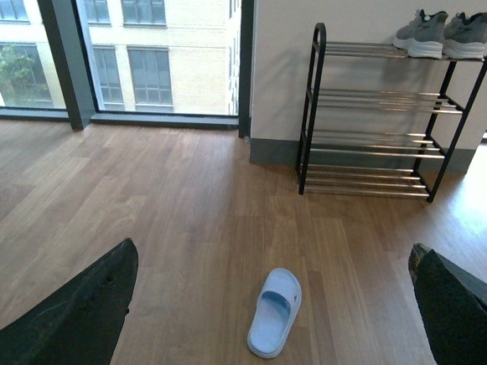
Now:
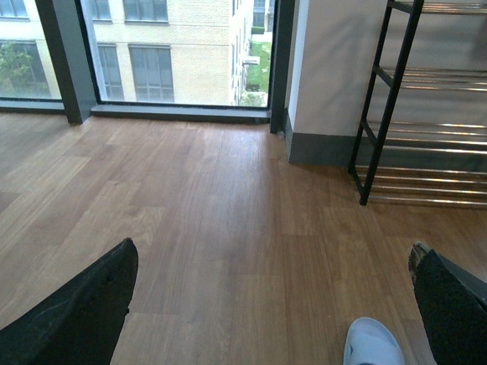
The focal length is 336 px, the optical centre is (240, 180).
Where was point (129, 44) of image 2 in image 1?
[128, 47]
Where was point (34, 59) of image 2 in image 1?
[35, 61]
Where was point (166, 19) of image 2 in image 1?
[164, 22]
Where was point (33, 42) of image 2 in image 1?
[34, 44]
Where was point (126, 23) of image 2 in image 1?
[124, 25]
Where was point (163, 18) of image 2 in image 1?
[161, 21]
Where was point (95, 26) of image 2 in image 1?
[94, 30]
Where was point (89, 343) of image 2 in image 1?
on the gripper
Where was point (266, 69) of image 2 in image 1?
hidden
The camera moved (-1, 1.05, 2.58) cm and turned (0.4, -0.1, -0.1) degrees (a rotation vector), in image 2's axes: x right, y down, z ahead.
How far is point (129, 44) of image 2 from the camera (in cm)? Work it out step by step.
Same point in image 1: (128, 47)
Lens distortion: small
Corrected for the turn = (128, 47) rotated by (-0.4, 0.1, 0.1) degrees = (129, 50)
Shift in y = 50 − 44 = 6 px, too small to triangulate
Estimated depth ≈ 149.5 cm
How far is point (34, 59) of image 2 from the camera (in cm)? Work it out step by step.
Same point in image 1: (35, 61)
Lens distortion: small
Corrected for the turn = (35, 61) rotated by (-0.4, 0.1, 0.1) degrees = (37, 63)
Shift in y = 63 − 59 = 4 px, too small to triangulate
Estimated depth ≈ 155.0 cm
